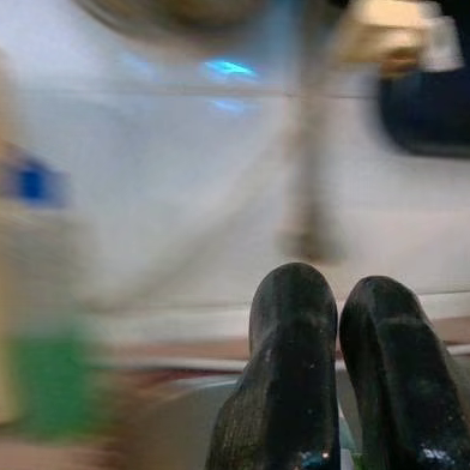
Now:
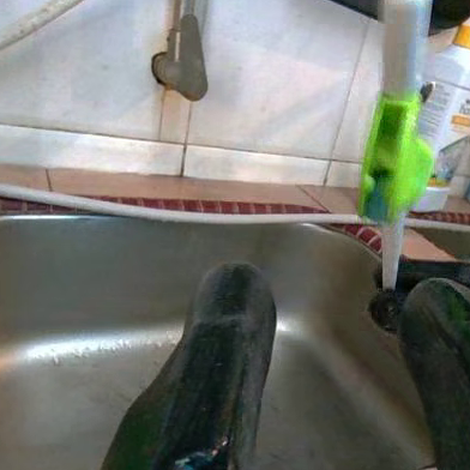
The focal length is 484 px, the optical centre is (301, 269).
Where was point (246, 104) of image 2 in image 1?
[376, 259]
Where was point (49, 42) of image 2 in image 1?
[218, 245]
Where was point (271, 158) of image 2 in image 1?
hidden
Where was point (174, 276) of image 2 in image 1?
hidden
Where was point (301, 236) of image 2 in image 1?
hidden
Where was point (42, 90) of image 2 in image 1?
[215, 281]
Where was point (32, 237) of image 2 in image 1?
[214, 400]
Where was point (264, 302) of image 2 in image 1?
on the gripper
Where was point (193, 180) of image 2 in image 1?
hidden
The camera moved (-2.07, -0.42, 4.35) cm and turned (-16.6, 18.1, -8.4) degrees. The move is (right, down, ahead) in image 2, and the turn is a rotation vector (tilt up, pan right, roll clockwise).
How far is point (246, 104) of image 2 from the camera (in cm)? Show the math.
In image 1: (376, 259)
Lens distortion: small
Without the rotation = (376, 259) rotated by (16.6, -18.1, 8.4) degrees = (233, 113)
Disparity in x = 233 - 246 = -13 px
Pixels from centre = 233 - 301 = -68 px
Depth = (focal length · move right - pixels from centre · move ahead) / disparity = (484 · (-2.07) - (-68) · 4.35) / (-13) = (-1001.88 - (-295.8)) / (-13) = -706.08 / (-13) = 54.3 cm
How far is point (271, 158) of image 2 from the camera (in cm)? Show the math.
In image 1: hidden, so can't triangulate
Estimated depth ≈ 58.1 cm
